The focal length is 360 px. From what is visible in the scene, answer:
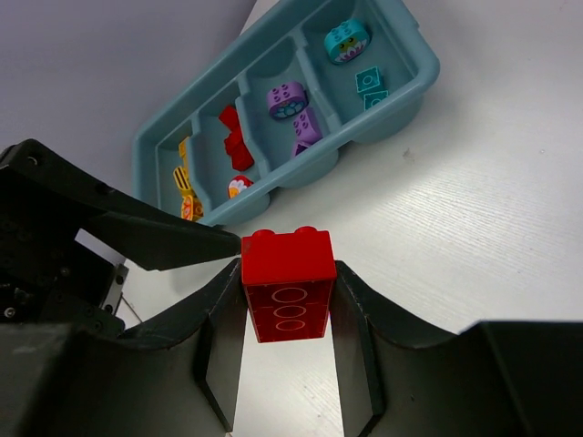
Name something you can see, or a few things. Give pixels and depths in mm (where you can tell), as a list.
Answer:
- red brick (288, 273): 120 mm
- tray (414, 100)

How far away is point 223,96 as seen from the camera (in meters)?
0.65

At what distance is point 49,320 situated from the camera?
0.17 meters

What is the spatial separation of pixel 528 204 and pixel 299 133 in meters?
0.31

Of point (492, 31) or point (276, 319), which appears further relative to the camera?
point (492, 31)

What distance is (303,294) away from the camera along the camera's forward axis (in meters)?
0.13

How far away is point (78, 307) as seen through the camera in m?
0.19

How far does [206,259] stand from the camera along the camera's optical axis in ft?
0.71

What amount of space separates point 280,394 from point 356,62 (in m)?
0.48

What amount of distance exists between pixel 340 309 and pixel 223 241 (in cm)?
10.4

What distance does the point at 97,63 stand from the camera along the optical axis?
625 mm

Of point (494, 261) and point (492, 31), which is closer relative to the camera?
point (494, 261)

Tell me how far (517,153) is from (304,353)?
1.106ft

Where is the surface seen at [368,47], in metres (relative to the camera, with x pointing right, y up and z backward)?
(0.118, 0.251, -0.528)

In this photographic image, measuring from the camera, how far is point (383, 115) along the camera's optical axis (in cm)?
38.4

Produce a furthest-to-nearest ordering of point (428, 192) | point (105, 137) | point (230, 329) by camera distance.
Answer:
1. point (105, 137)
2. point (428, 192)
3. point (230, 329)

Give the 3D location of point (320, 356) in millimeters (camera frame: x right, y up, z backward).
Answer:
(39, -171, -440)

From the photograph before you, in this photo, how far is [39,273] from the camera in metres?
0.17
